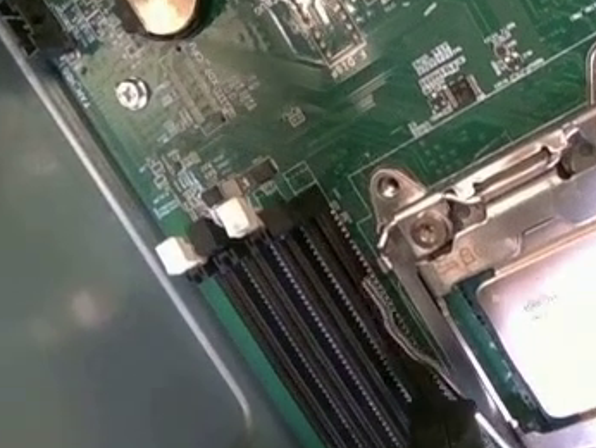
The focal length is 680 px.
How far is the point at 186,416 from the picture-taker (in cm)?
16.9

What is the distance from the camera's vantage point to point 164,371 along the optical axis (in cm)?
17.0

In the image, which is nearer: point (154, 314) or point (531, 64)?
point (531, 64)

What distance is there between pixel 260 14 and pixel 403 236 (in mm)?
61

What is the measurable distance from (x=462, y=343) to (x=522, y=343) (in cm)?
1.6

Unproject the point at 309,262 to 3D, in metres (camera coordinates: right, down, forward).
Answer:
(0.003, 0.009, 0.166)

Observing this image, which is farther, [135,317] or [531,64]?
[135,317]

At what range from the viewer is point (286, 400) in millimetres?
187

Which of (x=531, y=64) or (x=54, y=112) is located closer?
(x=531, y=64)

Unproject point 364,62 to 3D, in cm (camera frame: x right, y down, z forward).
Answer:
(1.5, -3.6, 15.1)

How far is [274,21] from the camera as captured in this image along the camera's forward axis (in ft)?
0.514

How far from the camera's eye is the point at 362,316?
0.553 ft

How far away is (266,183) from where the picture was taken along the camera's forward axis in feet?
0.560

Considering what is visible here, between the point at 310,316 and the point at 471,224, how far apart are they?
4.9 cm

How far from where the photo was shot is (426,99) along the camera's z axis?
0.486ft

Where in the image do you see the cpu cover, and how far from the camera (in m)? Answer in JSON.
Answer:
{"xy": [522, 197], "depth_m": 0.140}

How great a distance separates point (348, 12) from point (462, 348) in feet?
0.269

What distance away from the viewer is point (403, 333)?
0.547ft
